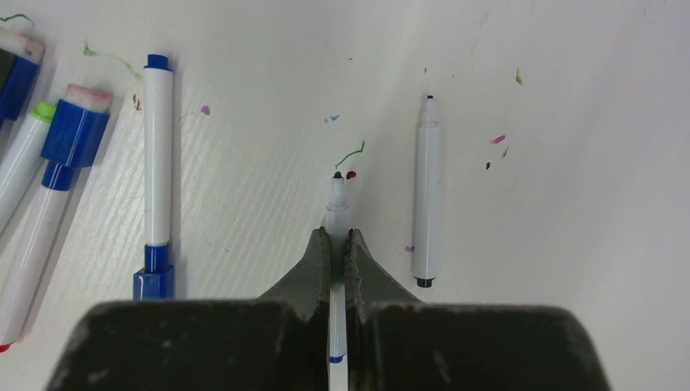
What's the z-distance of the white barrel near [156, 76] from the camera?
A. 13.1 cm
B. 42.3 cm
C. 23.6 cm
A.
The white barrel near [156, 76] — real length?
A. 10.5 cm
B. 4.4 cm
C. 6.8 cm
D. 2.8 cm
C.
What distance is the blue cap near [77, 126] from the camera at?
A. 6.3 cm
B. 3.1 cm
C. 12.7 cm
C.
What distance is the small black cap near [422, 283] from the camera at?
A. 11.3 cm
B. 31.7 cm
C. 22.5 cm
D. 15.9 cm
D.
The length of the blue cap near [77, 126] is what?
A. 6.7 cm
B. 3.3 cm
B.
